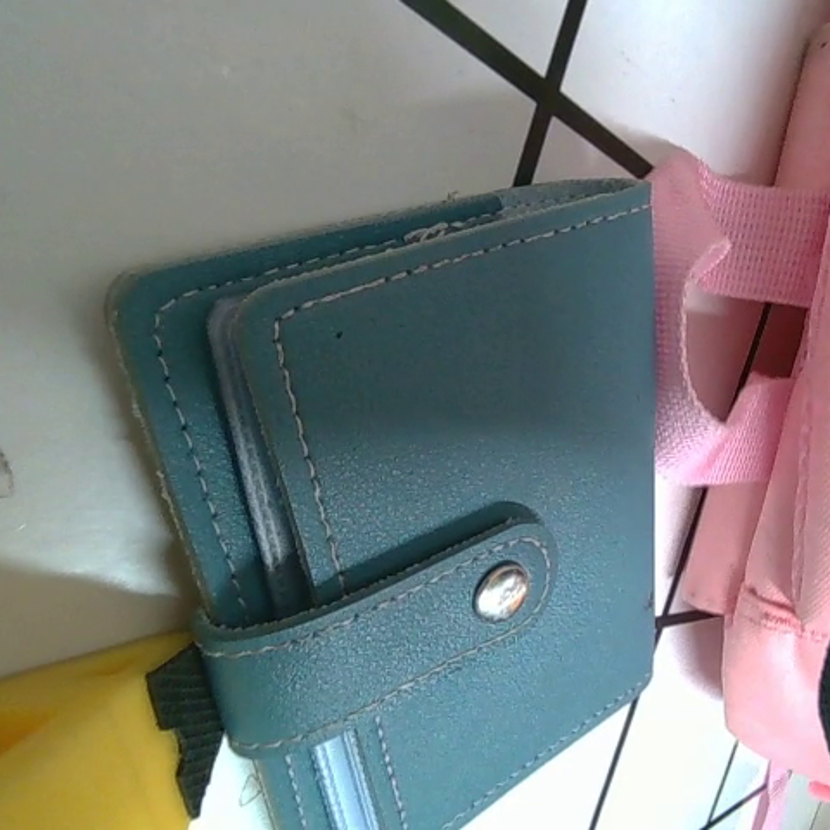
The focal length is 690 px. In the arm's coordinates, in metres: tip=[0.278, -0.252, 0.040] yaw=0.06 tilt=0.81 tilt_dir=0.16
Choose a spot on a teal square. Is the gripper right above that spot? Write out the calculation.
Teal square: at (448, 467)
Spot straight below the gripper: (476, 636)
Offset right in the image ≈ -0.001 m
Offset up in the image ≈ 0.027 m
Image right, in the arm's axes = (cos(yaw), sin(yaw)) = (cos(0.06), sin(0.06)) = (0.998, 0.060)
Image up, in the arm's axes = (-sin(yaw), cos(yaw)) = (-0.060, 0.998)
Move = offset right · image right + offset up · image up = -0.001 · (0.998, 0.060) + 0.027 · (-0.060, 0.998) = (-0.003, 0.027) m
Goal = tip + move = (0.278, -0.252) + (-0.003, 0.027) = (0.275, -0.225) m
Distance to move = √((-0.003)² + 0.027²) = 0.027 m
Lined up (within 0.02 m)? 0.027 ≥ 0.02, so no
